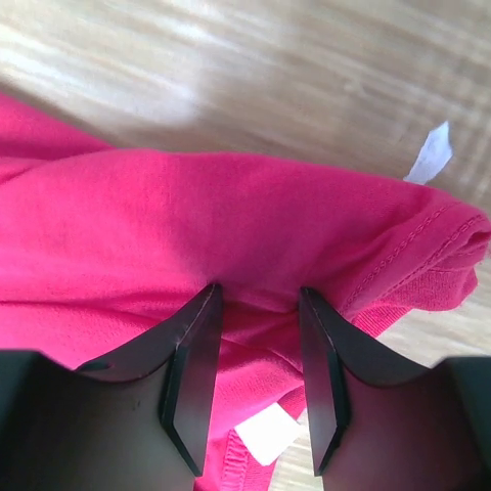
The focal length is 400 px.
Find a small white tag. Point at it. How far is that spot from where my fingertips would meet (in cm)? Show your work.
Where the fingertips would meet: at (257, 293), depth ≈ 14.9 cm
Small white tag: at (434, 153), depth ≈ 12.7 cm
Ahead = object depth - fingertip depth = 12.7 - 14.9 = -2.2 cm
Right of the fingertips ≈ 5.6 cm
Down from the fingertips ≈ -4.7 cm
Straight-line distance = √(ahead² + right² + down²) = √((-2.2)² + 5.6² + (-4.7)²) = 7.6 cm
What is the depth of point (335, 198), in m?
0.127
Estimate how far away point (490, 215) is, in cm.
13.5
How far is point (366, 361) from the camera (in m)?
0.078
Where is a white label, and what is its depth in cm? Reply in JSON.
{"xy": [269, 440], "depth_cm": 16.9}
